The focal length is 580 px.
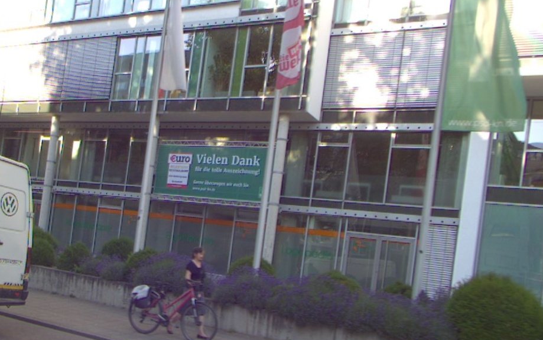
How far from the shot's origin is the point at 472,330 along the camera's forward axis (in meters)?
10.0

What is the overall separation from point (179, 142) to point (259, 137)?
335 centimetres

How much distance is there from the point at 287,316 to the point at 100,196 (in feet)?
54.3

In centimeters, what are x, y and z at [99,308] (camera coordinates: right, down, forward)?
(-382, 295, 1240)

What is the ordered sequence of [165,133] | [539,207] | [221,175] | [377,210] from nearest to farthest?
[539,207]
[377,210]
[221,175]
[165,133]

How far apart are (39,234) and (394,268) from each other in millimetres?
14406

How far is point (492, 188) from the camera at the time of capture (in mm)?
19799

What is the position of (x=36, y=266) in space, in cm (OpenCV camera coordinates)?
(-353, 137, 826)

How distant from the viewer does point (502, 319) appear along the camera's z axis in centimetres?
990

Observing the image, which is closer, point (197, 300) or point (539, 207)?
point (197, 300)

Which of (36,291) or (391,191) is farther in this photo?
(391,191)

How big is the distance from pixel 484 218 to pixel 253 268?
9556mm

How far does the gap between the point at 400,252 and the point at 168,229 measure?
30.5 feet

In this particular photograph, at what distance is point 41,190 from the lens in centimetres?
846

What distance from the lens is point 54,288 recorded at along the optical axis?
1361 centimetres

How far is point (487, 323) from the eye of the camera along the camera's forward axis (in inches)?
391

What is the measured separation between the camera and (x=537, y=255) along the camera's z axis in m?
19.1

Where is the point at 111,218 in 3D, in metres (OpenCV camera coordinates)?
(-7.11, 2.00, 25.25)

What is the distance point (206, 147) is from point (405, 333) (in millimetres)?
13836

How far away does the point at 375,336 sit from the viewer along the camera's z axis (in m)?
10.5

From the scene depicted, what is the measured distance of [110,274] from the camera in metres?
12.9

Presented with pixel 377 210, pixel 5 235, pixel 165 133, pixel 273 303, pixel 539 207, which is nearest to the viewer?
pixel 5 235

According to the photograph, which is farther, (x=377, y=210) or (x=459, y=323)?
(x=377, y=210)
